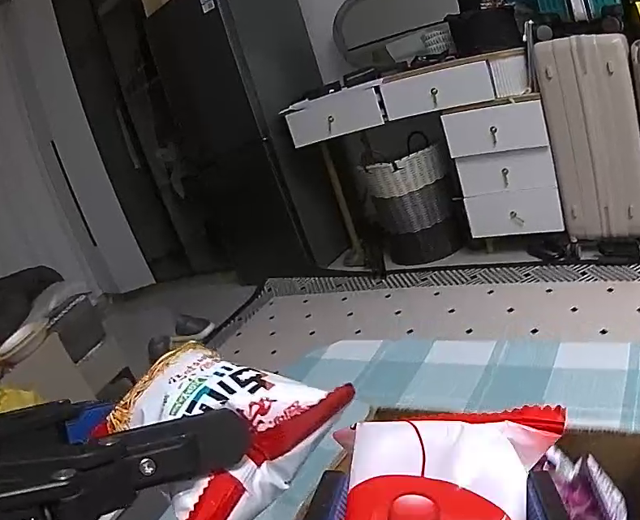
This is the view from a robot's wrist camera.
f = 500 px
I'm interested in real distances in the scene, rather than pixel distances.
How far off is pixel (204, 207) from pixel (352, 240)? Approximately 0.82m
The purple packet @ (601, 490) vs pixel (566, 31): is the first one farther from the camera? No
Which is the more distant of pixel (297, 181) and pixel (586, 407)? Pixel (297, 181)
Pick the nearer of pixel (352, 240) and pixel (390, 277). Pixel (390, 277)
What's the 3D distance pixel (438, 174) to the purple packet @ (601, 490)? Approximately 1.75m
